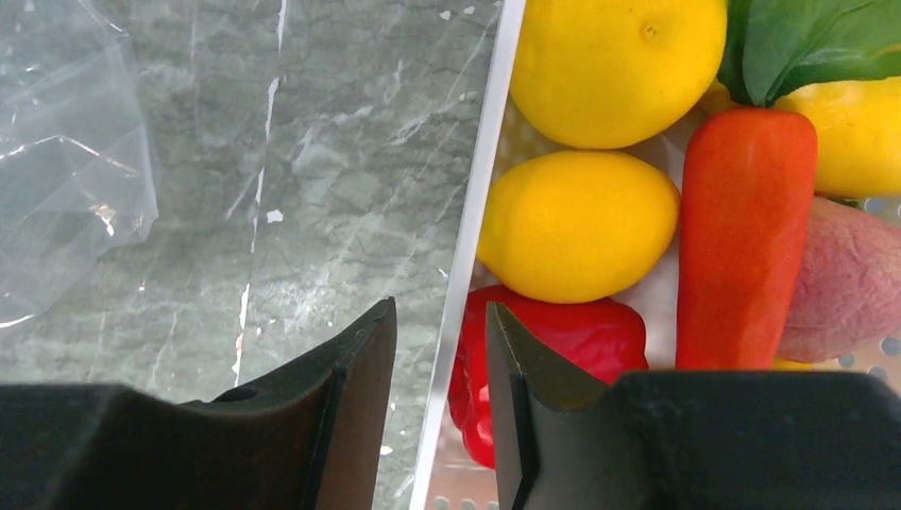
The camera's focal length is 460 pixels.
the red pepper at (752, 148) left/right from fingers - Right: 11.0 cm.
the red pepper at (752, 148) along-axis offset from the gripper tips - 5.1 cm.
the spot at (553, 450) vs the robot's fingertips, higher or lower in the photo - Lower.
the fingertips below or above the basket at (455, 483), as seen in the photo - Above.
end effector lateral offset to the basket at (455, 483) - Right: 0.4 cm.
